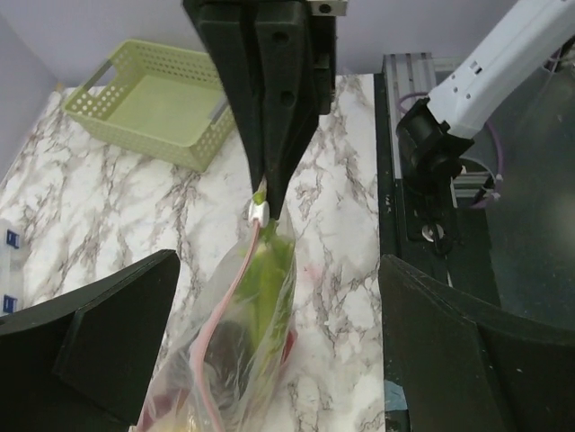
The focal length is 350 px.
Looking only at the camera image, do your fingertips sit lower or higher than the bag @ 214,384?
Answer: higher
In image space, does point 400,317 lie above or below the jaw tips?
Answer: below
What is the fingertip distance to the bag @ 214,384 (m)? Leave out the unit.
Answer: 0.112
